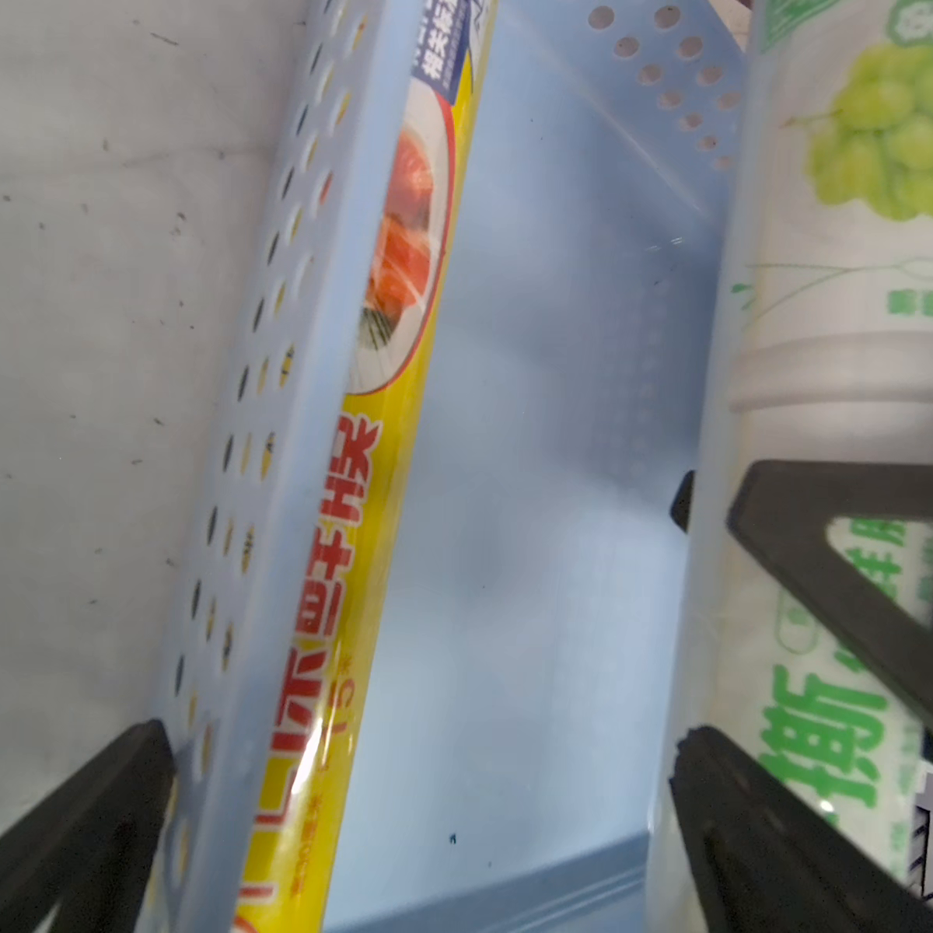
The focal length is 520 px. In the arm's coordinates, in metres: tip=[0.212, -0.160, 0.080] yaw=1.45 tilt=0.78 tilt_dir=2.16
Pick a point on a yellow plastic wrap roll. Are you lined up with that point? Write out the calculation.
Yellow plastic wrap roll: at (341, 581)
Where the gripper would land if lowered vertically: (357, 700)
Error right in the picture ≈ -0.005 m
Error up in the picture ≈ 0.027 m
Picture right, in the arm's axes = (cos(yaw), sin(yaw)) = (cos(1.45), sin(1.45)) = (0.121, 0.993)
Picture up, in the arm's axes = (-sin(yaw), cos(yaw)) = (-0.993, 0.121)
Move = error right × picture right + error up × picture up = -0.005 × (0.121, 0.993) + 0.027 × (-0.993, 0.121) = (-0.027, -0.002) m
Target = tip + move = (0.212, -0.160) + (-0.027, -0.002) = (0.185, -0.162) m
Distance to move = √((-0.027)² + (-0.002)²) = 0.027 m
Lined up (within 0.02 m)? 0.027 ≥ 0.02, so no
